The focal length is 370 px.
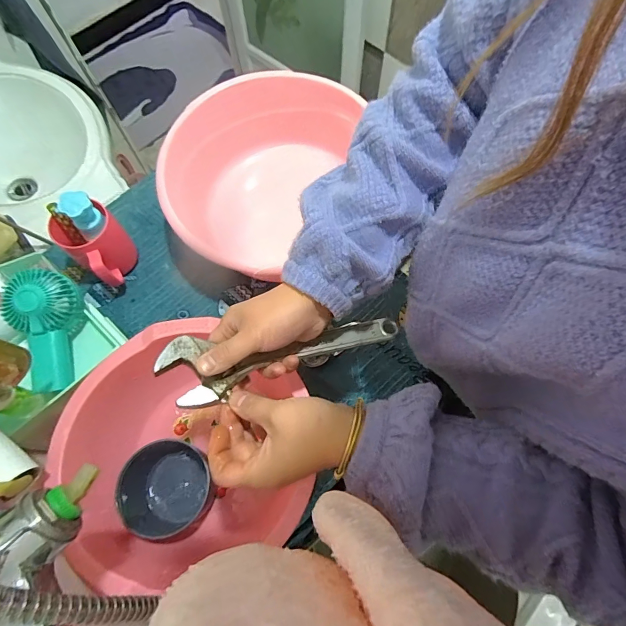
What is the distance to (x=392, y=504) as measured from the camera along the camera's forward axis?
0.248 metres

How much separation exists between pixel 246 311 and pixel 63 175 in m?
0.829

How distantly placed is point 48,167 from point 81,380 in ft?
2.229

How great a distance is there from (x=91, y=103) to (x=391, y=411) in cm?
92.8

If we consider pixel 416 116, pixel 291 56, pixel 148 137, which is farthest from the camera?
pixel 148 137

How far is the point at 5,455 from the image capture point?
36.1cm

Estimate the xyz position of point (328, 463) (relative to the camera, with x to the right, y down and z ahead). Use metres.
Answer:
(0.012, 0.114, 0.276)

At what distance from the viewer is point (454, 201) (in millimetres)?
258

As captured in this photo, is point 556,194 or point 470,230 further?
point 470,230

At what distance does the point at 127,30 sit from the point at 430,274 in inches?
93.26

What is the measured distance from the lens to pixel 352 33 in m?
1.159

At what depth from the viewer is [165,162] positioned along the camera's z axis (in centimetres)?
54.0

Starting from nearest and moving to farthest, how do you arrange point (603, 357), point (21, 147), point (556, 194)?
point (603, 357) < point (556, 194) < point (21, 147)

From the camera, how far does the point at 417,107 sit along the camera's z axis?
284 millimetres

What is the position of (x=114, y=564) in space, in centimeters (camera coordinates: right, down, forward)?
(-20.2, 25.8, 38.1)

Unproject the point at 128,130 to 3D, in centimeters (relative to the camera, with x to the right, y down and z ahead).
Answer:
(-85.5, -84.7, 182.4)

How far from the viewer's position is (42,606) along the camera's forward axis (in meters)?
0.189

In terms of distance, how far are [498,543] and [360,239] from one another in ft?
0.794

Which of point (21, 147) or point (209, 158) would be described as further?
point (21, 147)

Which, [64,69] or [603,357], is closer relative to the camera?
[603,357]

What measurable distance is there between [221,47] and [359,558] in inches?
95.03

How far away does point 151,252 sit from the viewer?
63.4 centimetres

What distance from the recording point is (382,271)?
310mm
